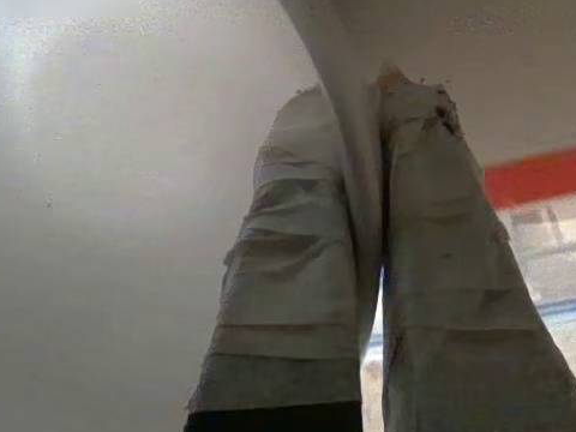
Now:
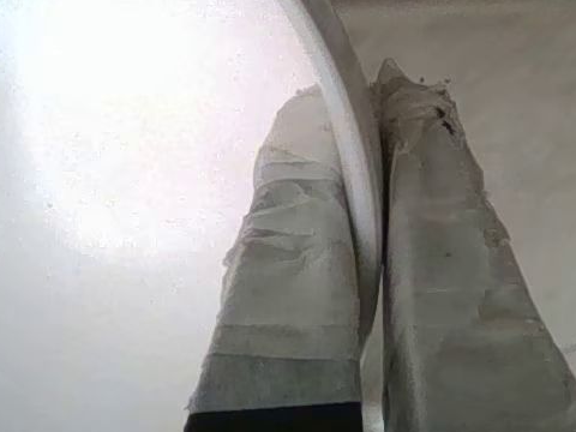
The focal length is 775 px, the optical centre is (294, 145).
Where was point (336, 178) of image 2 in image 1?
moved
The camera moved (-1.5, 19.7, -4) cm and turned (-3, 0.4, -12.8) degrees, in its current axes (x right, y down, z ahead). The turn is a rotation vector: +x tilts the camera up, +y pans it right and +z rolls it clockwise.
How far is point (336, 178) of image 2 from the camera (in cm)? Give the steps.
Match in image 1: it moved, so can't triangulate
Depth by eye: about 9.4 cm
